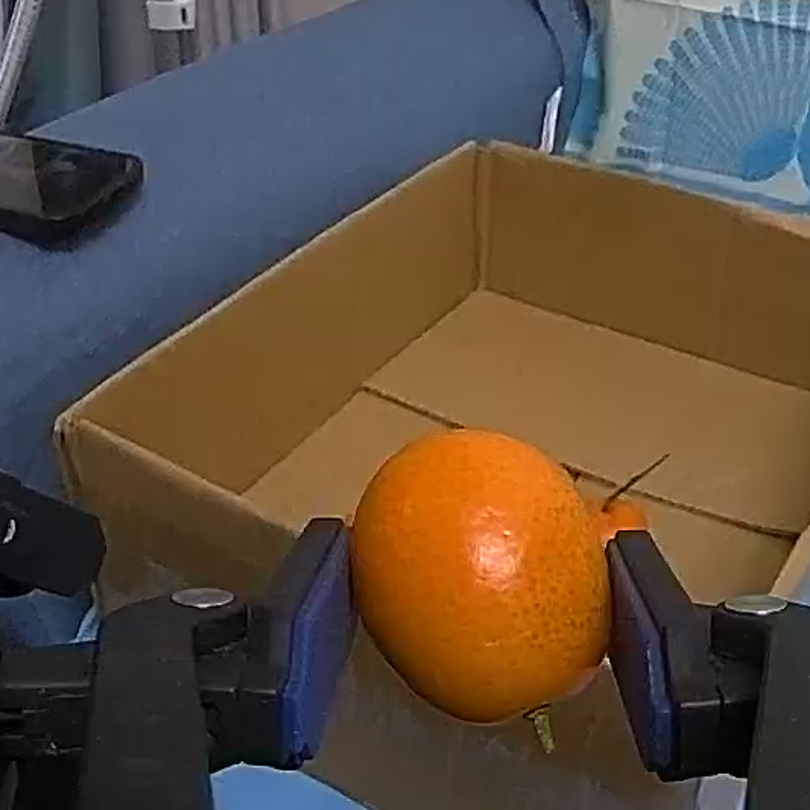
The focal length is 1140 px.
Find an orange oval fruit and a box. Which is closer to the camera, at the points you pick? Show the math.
Orange oval fruit: at (479, 579), depth ~ 12.5 cm
Box: at (614, 318), depth ~ 67.7 cm
Comparison: 12.5 < 67.7
Closer to the camera: orange oval fruit
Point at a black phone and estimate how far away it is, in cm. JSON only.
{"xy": [32, 189], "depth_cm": 52.0}
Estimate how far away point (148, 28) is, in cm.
104.9
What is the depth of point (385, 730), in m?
0.392
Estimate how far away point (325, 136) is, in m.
0.671
